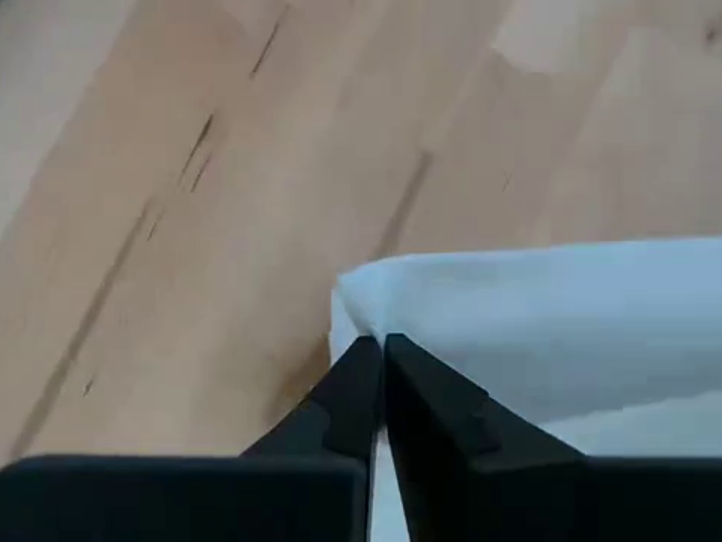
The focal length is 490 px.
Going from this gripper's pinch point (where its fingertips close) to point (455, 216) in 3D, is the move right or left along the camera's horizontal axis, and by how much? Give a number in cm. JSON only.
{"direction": "right", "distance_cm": 3.0}

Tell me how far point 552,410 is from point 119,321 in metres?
0.157

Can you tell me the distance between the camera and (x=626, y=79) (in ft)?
0.624

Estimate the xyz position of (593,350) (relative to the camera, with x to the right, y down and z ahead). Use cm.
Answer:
(7.5, 2.6, 16.1)

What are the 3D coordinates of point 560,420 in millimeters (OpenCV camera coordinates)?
(69, 52, 170)

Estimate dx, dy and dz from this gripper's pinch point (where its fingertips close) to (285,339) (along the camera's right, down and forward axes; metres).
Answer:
(-0.033, 0.005, 0.067)

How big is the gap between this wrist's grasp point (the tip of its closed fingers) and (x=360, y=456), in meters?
0.053

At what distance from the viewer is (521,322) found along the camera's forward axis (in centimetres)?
15.6

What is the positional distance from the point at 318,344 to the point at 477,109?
0.350 feet

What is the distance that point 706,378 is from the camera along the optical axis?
0.558 feet

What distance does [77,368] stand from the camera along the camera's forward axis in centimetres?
17.3

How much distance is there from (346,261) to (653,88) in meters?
0.135

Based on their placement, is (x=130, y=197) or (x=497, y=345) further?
(x=130, y=197)

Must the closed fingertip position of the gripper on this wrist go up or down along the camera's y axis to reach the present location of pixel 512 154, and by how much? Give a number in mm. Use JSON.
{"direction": "up", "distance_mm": 64}

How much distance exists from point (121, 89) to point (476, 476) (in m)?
0.191

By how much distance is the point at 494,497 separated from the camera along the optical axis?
0.050 meters

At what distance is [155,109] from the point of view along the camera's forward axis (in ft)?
0.601

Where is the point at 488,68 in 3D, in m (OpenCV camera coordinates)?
(0.048, -0.077, 0.189)

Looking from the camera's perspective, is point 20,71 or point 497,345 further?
point 20,71

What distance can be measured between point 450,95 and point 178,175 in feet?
0.353

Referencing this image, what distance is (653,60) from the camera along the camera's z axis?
19.1 centimetres

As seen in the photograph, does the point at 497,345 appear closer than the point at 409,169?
Yes

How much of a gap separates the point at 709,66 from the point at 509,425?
0.642ft

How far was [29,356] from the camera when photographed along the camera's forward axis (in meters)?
0.173

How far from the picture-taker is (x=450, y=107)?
7.35 inches
